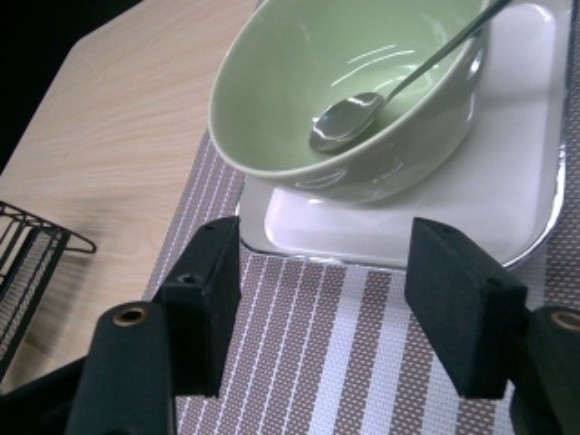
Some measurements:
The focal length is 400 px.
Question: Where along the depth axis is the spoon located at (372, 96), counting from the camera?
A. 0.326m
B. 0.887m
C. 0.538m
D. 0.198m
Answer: D

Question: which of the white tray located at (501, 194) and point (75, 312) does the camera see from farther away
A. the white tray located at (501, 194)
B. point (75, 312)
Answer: B

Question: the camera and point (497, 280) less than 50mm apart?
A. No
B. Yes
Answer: A

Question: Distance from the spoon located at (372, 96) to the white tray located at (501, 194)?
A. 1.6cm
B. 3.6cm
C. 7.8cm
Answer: C

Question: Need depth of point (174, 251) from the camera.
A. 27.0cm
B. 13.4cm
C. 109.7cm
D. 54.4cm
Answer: A

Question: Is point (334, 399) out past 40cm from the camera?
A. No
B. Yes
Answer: A

